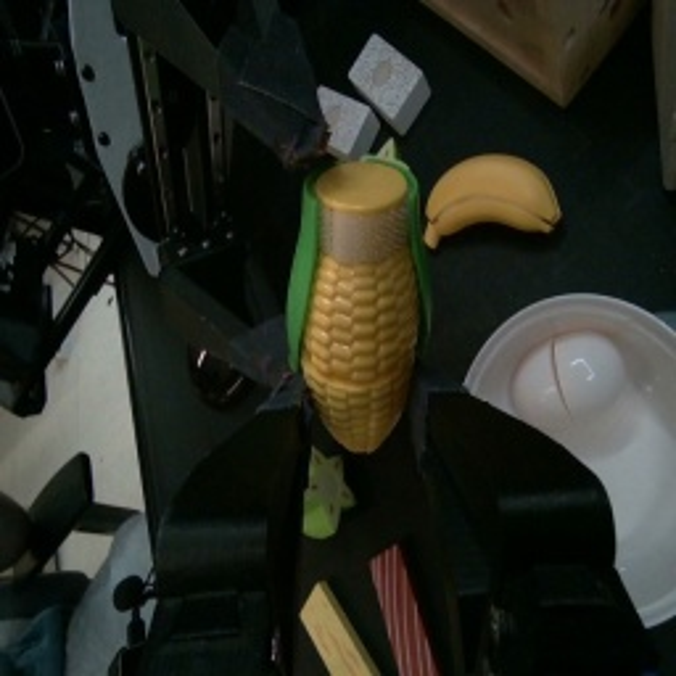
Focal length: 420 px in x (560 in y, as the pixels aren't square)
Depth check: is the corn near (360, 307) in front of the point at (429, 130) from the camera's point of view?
yes
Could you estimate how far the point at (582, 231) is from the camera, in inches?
10.2 in
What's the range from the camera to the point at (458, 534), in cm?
10.9 cm
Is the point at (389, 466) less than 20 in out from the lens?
yes
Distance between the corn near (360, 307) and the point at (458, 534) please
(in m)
0.052 m
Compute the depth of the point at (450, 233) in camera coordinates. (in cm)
30.4 cm
